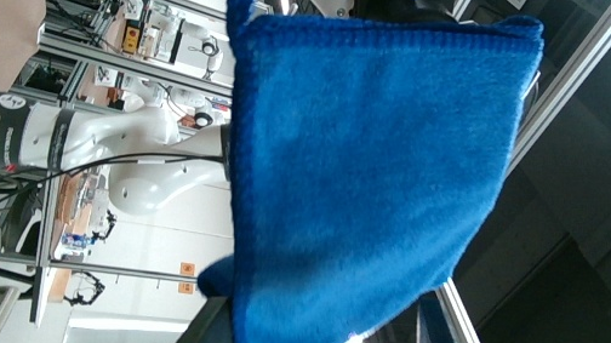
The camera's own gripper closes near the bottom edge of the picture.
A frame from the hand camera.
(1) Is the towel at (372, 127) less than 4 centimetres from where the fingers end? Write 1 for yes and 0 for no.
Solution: 0
